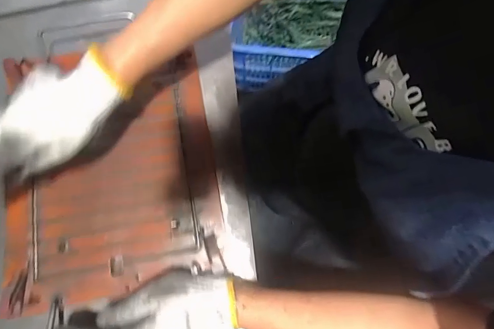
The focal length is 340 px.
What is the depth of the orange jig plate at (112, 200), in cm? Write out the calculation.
Edge pixels: (191, 52), (2, 316)
True size ≈ 39.2 cm
Size in pixels = sqrt((191 - 2)^2 + (316 - 52)^2) = 325 px
Depth = focal length * true size / size in pixels = 340 * 39.2 / 325 = 41.0 cm
